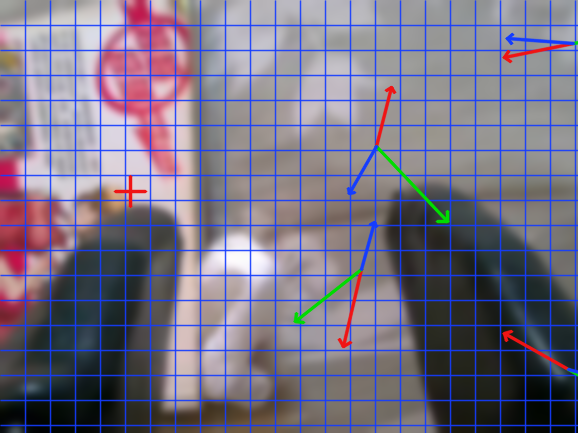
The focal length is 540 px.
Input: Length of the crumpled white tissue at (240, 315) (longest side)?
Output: About 5.0 centimetres, I think.
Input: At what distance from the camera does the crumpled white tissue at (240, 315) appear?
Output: About 15.0 centimetres.
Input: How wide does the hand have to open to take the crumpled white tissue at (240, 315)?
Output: Roughly 2.6 centimetres.
